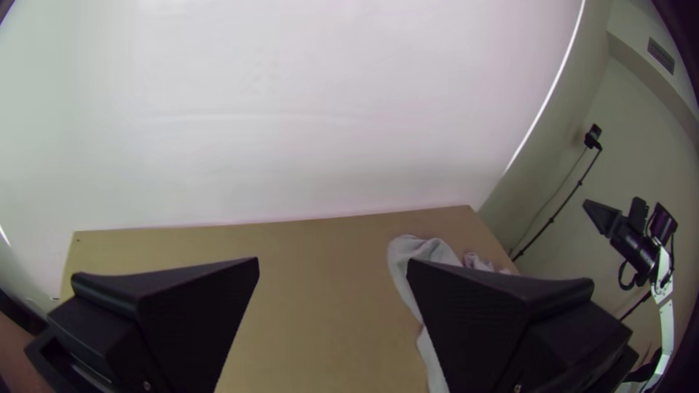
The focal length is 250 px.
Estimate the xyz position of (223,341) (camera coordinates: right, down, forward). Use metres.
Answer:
(-0.038, 0.049, 0.071)

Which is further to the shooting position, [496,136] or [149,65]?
[496,136]

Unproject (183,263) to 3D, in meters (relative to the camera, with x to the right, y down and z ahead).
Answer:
(-0.284, 0.123, 0.405)

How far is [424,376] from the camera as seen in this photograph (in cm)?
36.1

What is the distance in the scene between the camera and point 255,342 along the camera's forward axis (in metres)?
0.35

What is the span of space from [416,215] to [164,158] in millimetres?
648

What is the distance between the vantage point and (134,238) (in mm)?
398

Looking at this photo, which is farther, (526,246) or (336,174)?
(526,246)

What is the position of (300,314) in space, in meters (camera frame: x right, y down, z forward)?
(-0.058, 0.203, 0.410)

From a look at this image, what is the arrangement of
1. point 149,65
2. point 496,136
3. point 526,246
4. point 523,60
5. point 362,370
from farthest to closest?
point 526,246, point 496,136, point 523,60, point 362,370, point 149,65

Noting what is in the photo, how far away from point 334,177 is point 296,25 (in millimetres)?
335

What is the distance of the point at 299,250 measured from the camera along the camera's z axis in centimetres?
51.2

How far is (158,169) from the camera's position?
1.234ft

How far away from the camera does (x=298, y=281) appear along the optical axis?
458 mm

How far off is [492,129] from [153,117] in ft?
2.91

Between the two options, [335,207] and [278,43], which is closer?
[278,43]

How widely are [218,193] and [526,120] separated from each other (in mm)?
1055

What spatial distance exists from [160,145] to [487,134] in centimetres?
86.2

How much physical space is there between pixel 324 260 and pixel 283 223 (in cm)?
12.5

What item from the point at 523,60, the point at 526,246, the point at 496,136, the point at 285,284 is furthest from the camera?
the point at 526,246

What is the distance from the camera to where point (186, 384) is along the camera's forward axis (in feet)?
0.15

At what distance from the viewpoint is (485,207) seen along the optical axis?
1089 millimetres

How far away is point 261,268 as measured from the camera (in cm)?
45.6
